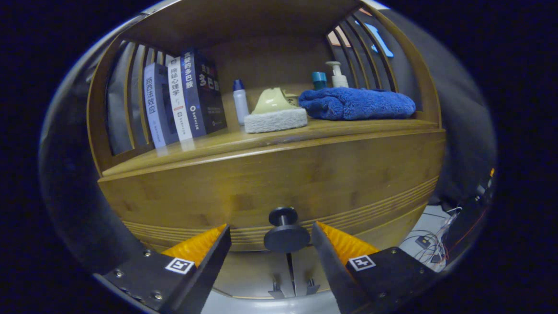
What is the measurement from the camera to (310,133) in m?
0.14

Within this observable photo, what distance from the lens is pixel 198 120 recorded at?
30.3 cm

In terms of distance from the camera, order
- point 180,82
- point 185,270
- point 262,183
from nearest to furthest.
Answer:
point 185,270
point 262,183
point 180,82

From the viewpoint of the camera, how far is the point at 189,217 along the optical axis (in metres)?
0.13

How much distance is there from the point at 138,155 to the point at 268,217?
296 mm

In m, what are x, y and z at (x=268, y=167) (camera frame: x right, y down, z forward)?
(-0.008, 0.009, 0.125)

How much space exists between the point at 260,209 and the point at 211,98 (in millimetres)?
361

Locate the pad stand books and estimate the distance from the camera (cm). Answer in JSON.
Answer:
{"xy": [182, 102], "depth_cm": 28.4}

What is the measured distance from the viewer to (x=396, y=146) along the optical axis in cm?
13.2

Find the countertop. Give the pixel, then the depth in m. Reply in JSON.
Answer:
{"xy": [345, 128], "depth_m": 0.140}

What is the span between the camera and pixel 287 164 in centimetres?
12.6

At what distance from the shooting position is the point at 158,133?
0.895ft

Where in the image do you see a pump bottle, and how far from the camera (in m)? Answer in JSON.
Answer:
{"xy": [338, 75], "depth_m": 0.372}

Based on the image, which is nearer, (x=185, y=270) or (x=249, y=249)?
(x=185, y=270)

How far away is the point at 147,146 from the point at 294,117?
1.057 ft

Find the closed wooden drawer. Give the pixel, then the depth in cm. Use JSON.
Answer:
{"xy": [273, 181], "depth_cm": 12.9}

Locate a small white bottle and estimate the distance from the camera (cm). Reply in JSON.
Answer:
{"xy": [240, 102], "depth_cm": 35.7}

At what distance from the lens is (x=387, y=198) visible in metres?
0.15

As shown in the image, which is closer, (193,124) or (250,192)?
(250,192)

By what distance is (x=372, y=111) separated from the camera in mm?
180

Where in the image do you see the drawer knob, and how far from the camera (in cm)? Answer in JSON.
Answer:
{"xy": [286, 230], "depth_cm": 10.3}

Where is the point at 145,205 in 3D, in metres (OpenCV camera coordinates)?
(-0.158, 0.062, 0.126)

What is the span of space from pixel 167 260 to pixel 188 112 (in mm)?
332
